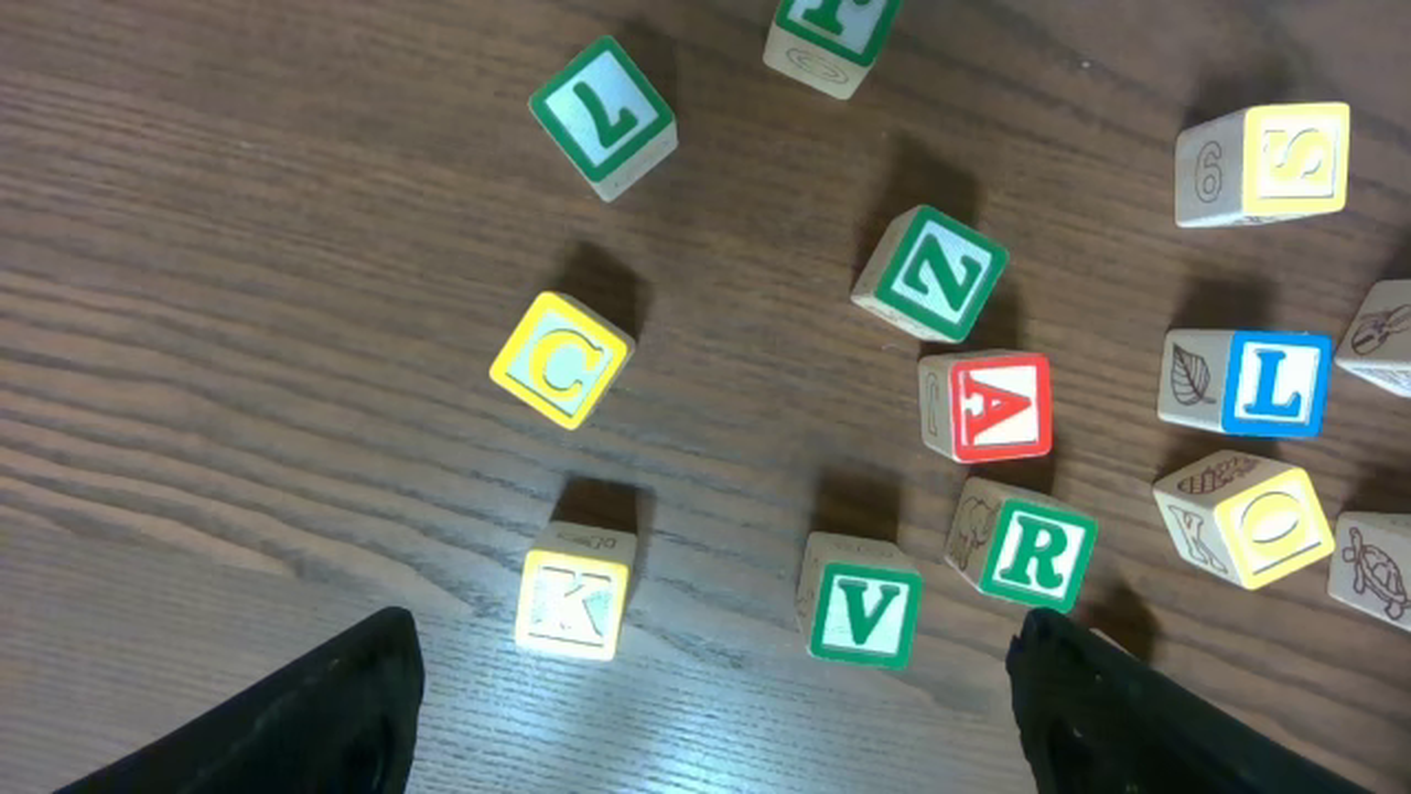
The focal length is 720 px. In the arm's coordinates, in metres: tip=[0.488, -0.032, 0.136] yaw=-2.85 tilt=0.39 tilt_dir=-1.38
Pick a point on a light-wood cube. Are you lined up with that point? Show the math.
Light-wood cube: at (1237, 503)
Going straight down, the gripper lands at: (688, 470)
Offset right in the image ~ 0.162 m
Offset up in the image ~ -0.003 m
Image right, in the arm's axes = (cos(yaw), sin(yaw)) = (cos(-2.85), sin(-2.85)) = (-0.958, -0.287)
Image up, in the arm's axes = (-sin(yaw), cos(yaw)) = (0.287, -0.958)
Move = offset right * image right + offset up * image up = 0.162 * (-0.958, -0.287) + (-0.003) * (0.287, -0.958) = (-0.156, -0.044) m
Goal = tip + move = (0.488, -0.032) + (-0.156, -0.044) = (0.332, -0.076) m
Distance to move = sqrt((-0.156)**2 + (-0.044)**2) = 0.162 m
Lined up (within 0.02 m)? 0.162 >= 0.02, so no
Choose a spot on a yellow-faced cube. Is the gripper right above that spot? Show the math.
Yellow-faced cube: at (565, 353)
Going straight down, the gripper lands at: (688, 470)
Offset right in the image ~ -0.035 m
Offset up in the image ~ 0.039 m
Image right, in the arm's axes = (cos(yaw), sin(yaw)) = (cos(-2.85), sin(-2.85)) = (-0.958, -0.287)
Image up, in the arm's axes = (-sin(yaw), cos(yaw)) = (0.287, -0.958)
Move = offset right * image right + offset up * image up = -0.035 * (-0.958, -0.287) + 0.039 * (0.287, -0.958) = (0.045, -0.027) m
Goal = tip + move = (0.488, -0.032) + (0.045, -0.027) = (0.533, -0.059) m
Distance to move = sqrt(0.045**2 + (-0.027)**2) = 0.052 m
Lined up (within 0.02 m)? 0.052 >= 0.02, so no
